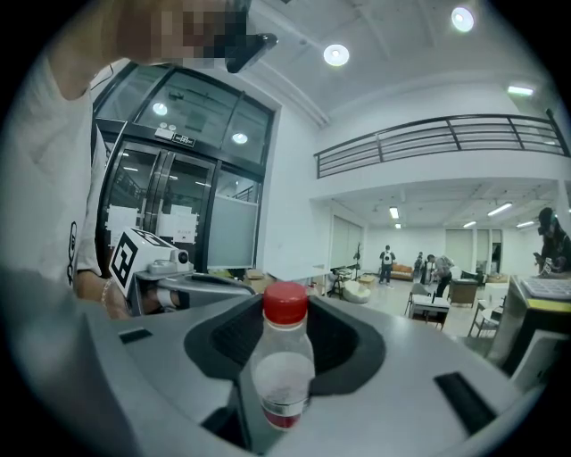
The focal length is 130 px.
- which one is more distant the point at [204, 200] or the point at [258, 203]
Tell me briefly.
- The farther one is the point at [258, 203].
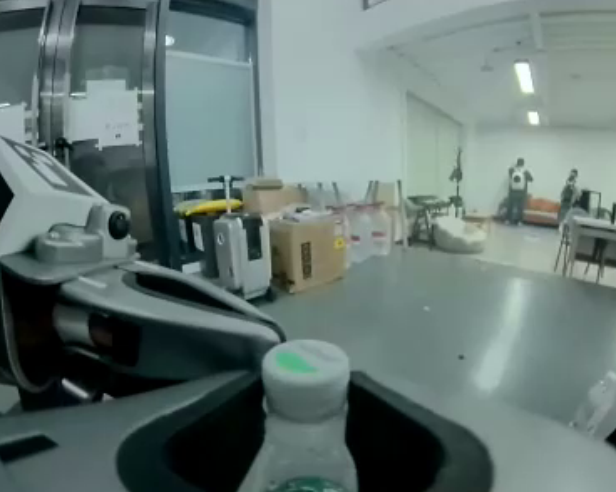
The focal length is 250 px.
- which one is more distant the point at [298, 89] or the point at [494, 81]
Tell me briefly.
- The farther one is the point at [494, 81].
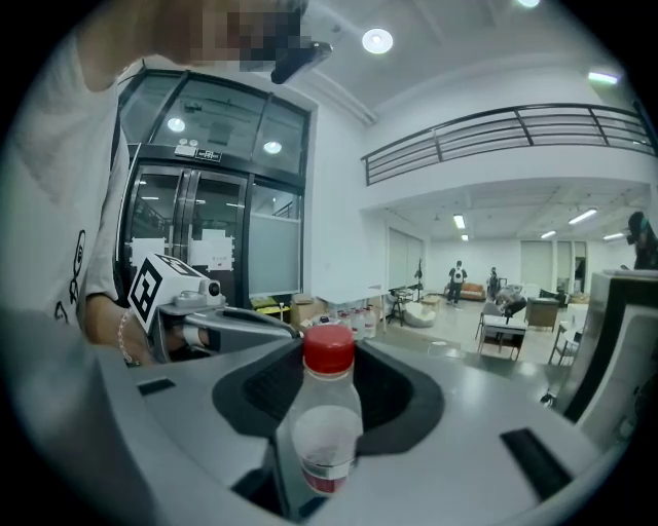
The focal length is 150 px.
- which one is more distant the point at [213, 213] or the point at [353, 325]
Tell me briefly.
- The farther one is the point at [353, 325].
